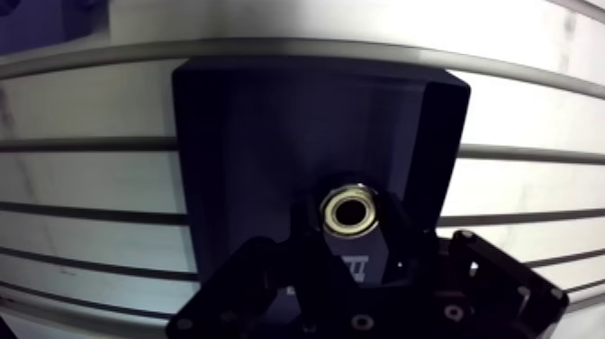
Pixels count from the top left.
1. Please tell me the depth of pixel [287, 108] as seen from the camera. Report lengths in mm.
162 mm
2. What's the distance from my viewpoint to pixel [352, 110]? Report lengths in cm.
16.2 cm
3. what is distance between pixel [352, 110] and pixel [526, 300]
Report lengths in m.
0.114 m
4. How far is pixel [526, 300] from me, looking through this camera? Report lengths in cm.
9.1 cm
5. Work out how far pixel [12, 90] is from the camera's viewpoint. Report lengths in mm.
157 mm
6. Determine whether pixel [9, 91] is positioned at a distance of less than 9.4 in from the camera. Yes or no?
Yes
